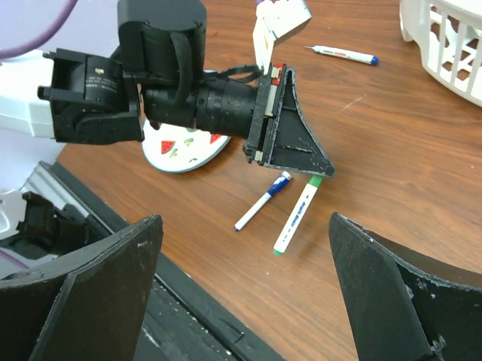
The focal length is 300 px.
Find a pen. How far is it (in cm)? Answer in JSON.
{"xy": [306, 195], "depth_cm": 33.3}
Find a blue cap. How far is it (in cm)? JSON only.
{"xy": [282, 180], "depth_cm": 41.5}
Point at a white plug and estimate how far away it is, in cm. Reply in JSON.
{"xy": [282, 19], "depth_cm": 27.4}
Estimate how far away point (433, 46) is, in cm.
33.8
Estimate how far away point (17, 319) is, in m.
0.057
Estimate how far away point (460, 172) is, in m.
0.336
